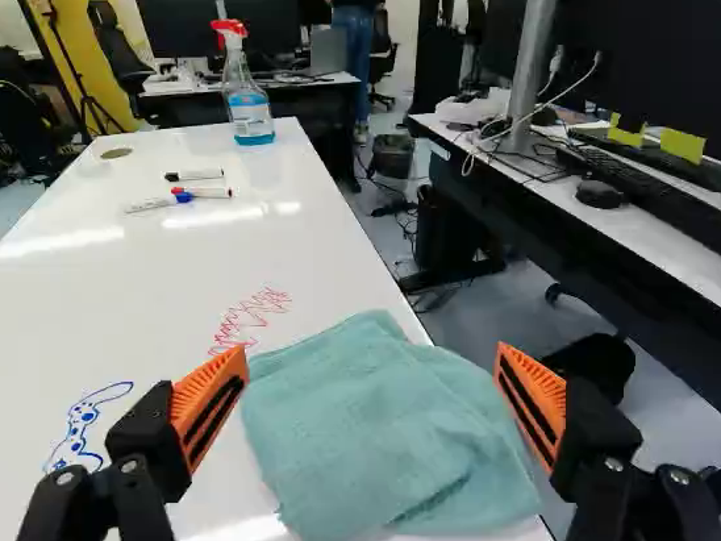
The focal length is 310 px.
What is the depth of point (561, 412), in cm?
12.1
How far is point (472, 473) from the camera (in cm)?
23.7
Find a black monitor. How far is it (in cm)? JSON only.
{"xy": [186, 19], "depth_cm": 153.8}
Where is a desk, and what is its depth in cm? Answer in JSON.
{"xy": [461, 144], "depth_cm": 85.7}
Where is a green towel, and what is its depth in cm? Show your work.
Position in the image: (382, 431)
Edge pixels: (338, 322), (423, 535)
Size in the image = sqrt((423 - 338)^2 + (535 - 322)^2) = 229 px
Actual size: about 19.7 cm
Depth = focal length * actual size / size in the image = 310 * 19.7 / 229 = 26.7 cm
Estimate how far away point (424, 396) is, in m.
0.267
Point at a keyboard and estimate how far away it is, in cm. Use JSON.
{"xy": [678, 200], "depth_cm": 55.9}
